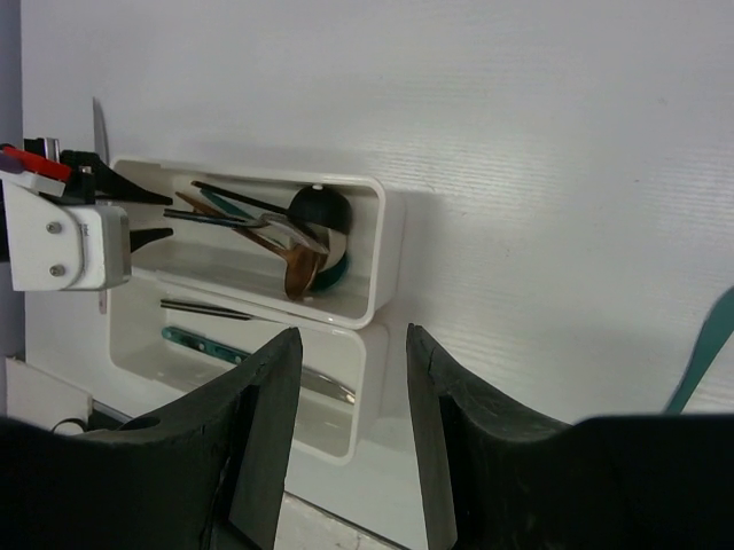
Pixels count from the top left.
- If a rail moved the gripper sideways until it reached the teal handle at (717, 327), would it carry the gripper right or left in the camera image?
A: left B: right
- B
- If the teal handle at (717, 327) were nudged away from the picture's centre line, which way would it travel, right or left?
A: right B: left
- A
